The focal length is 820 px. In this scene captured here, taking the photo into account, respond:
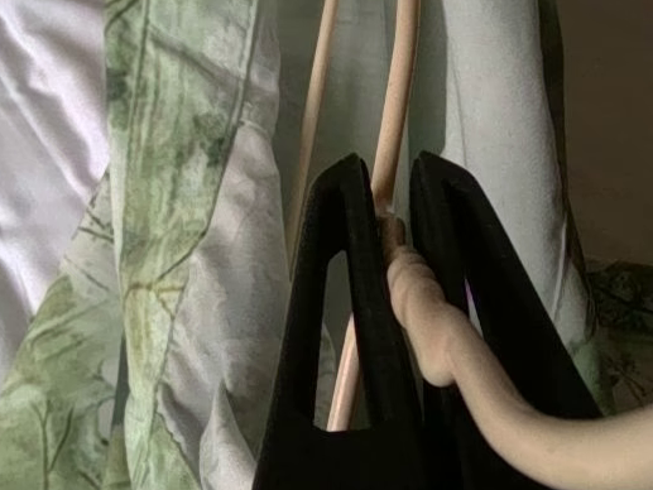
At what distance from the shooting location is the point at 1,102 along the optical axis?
40.9 centimetres

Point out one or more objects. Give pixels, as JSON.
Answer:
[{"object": "hanger", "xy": [402, 57]}]

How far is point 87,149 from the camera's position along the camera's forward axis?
0.396m

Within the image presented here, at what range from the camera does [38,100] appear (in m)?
0.409

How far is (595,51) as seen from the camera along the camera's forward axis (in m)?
0.412
